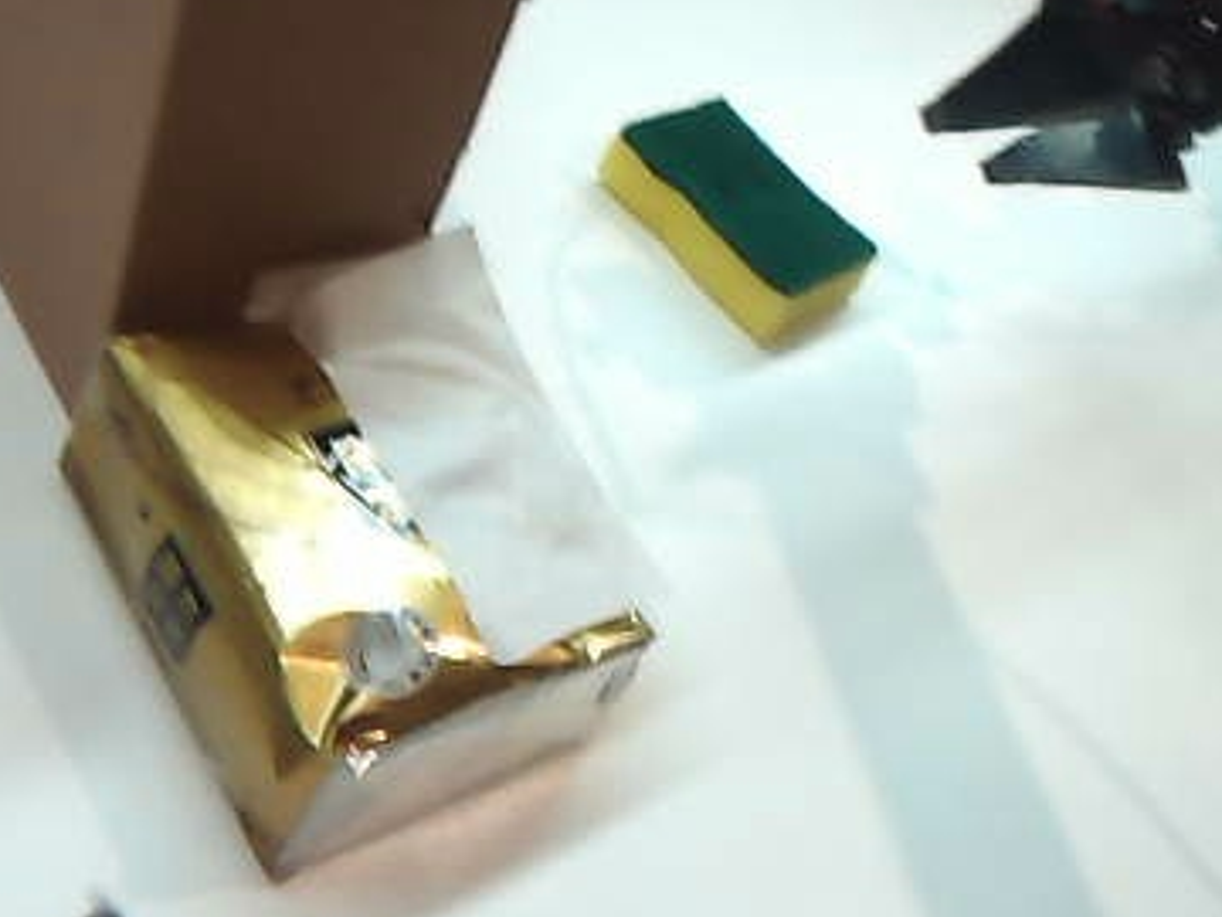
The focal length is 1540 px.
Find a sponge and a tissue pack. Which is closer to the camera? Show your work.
Sponge: pixel (704, 181), depth: about 62.8 cm
Tissue pack: pixel (347, 697), depth: about 36.4 cm
Depths: 36.4 < 62.8
Closer to the camera: tissue pack
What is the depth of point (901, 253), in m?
0.714
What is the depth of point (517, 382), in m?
0.461
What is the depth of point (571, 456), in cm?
46.1
